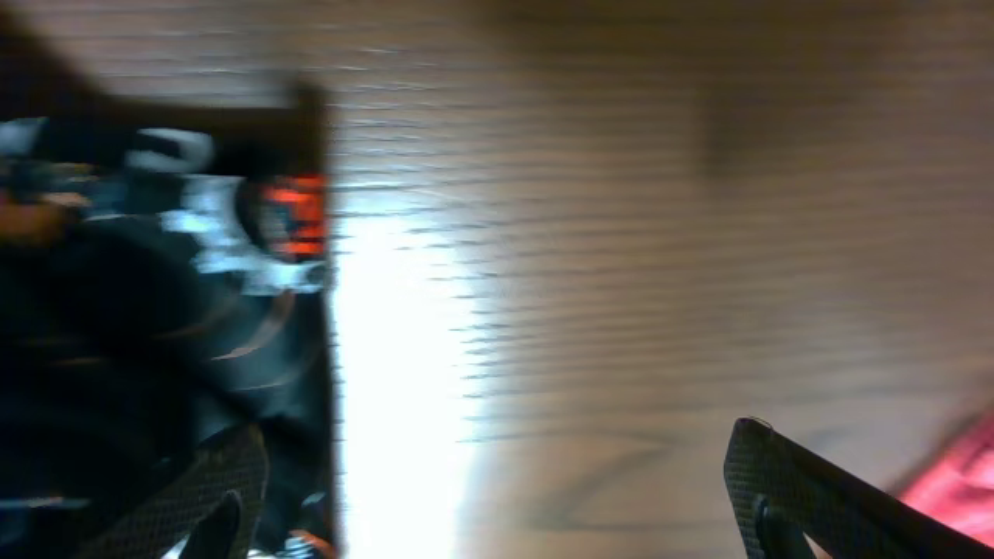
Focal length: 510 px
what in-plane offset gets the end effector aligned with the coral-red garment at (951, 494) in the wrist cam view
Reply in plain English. You point straight at the coral-red garment at (951, 494) after moving 19.7 cm to the right and 10.3 cm down.
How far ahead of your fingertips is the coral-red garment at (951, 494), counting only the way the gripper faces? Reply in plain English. The gripper's remaining advance to be level with the coral-red garment at (951, 494) is 8.7 cm.
